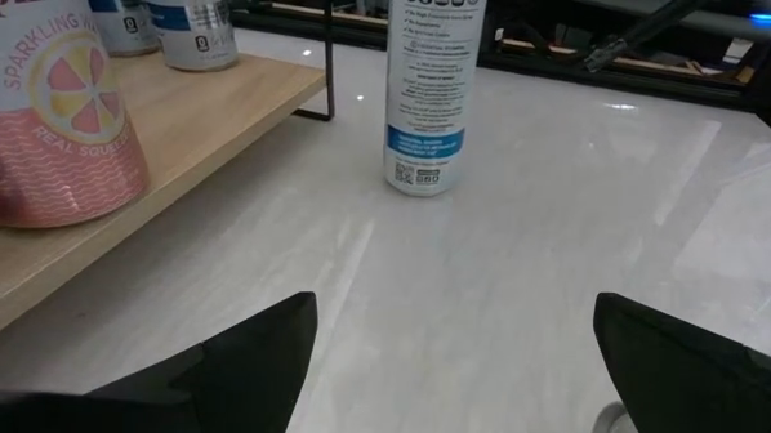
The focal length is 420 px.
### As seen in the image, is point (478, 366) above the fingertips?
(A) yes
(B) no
B

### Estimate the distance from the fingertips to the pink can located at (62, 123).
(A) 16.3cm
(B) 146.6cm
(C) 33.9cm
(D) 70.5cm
A

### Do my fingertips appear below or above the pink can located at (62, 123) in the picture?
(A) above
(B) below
B

